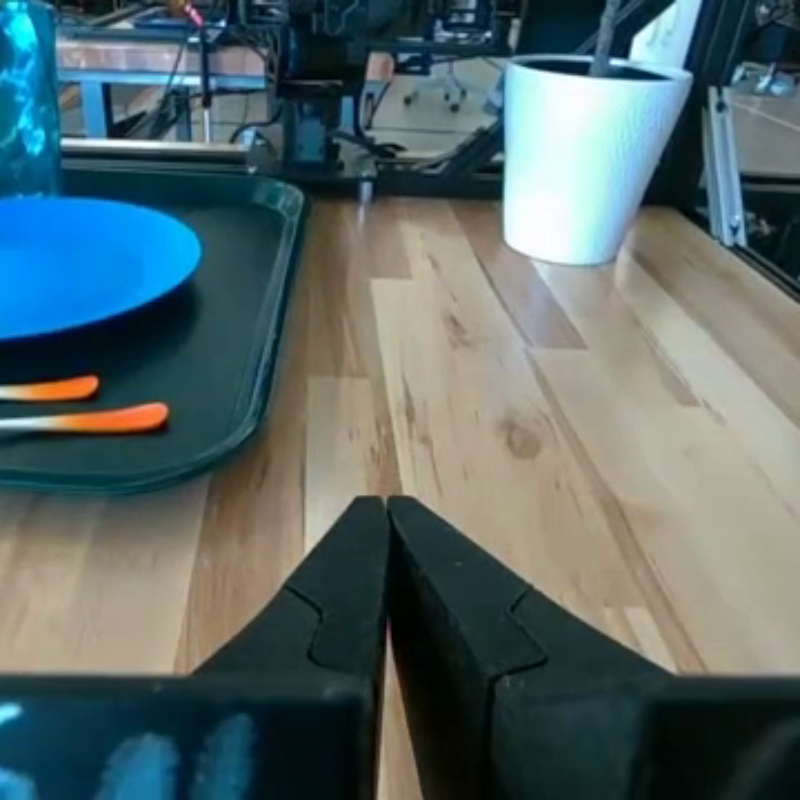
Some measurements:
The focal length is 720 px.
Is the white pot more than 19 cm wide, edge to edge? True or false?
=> False
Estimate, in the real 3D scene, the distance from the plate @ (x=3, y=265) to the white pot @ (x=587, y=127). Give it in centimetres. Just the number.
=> 42.6
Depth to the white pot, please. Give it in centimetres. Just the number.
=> 50.0
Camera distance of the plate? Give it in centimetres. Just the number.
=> 51.8
